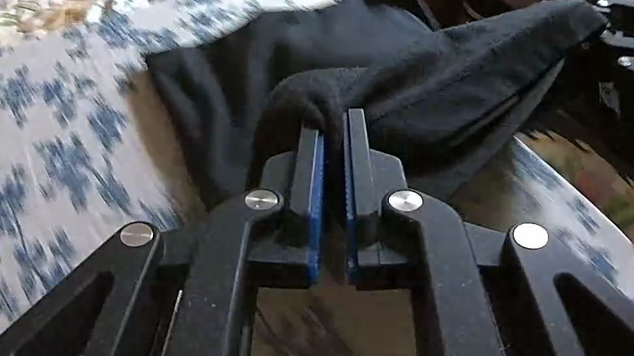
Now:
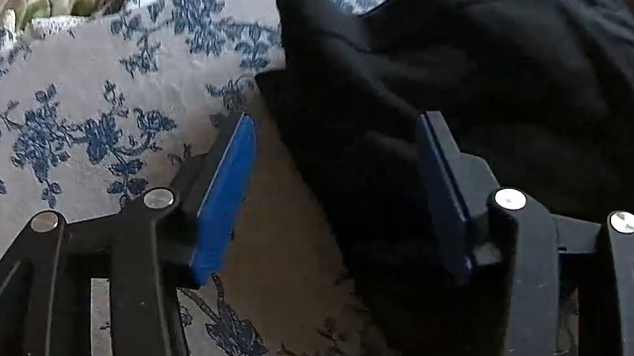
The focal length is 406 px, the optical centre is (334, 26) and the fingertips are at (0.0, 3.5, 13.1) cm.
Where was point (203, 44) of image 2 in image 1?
[115, 41]
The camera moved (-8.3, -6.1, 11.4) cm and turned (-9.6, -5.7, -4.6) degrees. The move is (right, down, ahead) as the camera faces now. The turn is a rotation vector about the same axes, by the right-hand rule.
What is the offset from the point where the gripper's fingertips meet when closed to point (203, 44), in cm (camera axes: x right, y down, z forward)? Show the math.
Match in image 1: (115, 41)
Lens distortion: significant, but it mostly cancels in the depth
Corrected for the turn = (115, 41) rotated by (9.6, 5.7, 4.6) degrees = (165, -42)
Shift in y = -42 - 44 = -86 px
Pixels from centre = -42 - 26 = -68 px
Depth = (focal length * move down - pixels from centre * move ahead) / shift = (406 * (-6.1) - (-68) * 11.4) / (-86) = (-2476.6 - (-775.2)) / (-86) = -1701.4 / (-86) = 19.8 cm
Right of the camera ≈ -6.6 cm
Down from the camera ≈ 0.9 cm
Offset = (right, down, depth) - fingertips = (-6.6, 0.9, 19.8) - (0.0, 3.5, 13.1) = (-6.6, -2.6, 6.7) cm
If I closed now, would that point be between the fingertips? no
